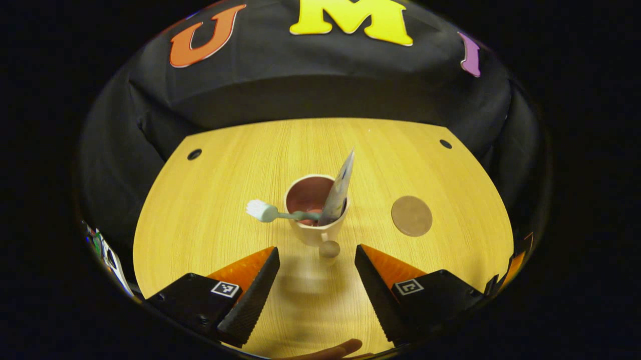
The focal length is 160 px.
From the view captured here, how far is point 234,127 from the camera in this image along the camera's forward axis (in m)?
0.448

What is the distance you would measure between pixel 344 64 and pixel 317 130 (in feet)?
0.758

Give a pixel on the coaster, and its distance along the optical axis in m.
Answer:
(411, 216), 0.244 m

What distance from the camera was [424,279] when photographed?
0.065 metres

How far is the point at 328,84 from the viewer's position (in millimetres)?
358

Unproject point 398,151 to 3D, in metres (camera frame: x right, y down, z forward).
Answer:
(0.199, -0.092, 0.357)

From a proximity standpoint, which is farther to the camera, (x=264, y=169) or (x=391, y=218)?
(x=264, y=169)

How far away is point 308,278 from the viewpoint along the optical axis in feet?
0.625

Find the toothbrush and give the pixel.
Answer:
[278,214]

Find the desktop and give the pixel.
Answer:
(210, 210)

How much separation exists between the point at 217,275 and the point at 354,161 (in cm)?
32.1

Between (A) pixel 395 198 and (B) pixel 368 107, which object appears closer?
(A) pixel 395 198

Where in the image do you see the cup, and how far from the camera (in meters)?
(316, 207), 0.235 meters

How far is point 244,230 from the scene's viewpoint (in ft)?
0.775

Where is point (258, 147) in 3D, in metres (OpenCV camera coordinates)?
(-0.152, -0.106, 0.375)

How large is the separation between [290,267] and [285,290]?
41 millimetres

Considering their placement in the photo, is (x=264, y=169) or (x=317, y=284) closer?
(x=317, y=284)

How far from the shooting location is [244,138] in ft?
1.321

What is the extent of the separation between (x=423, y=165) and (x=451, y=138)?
1.052ft

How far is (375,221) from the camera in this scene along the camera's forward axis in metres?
0.244

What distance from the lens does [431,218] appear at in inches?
9.34
